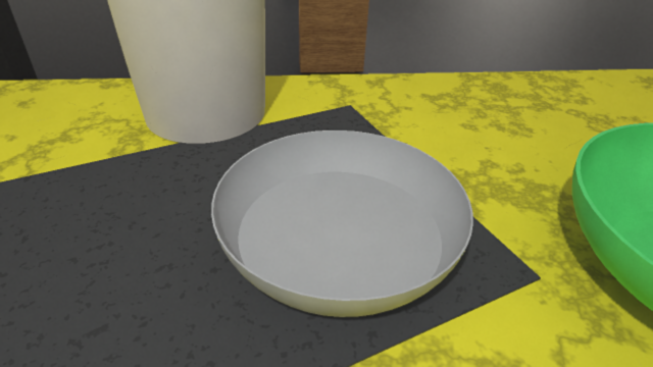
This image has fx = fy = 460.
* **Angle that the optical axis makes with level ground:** 38 deg
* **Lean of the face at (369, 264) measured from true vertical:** 90 deg
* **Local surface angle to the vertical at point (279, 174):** 32 deg
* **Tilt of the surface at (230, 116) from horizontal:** 86 deg
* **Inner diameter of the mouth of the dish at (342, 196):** 14.6 centimetres
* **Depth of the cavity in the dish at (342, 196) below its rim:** 2.7 centimetres
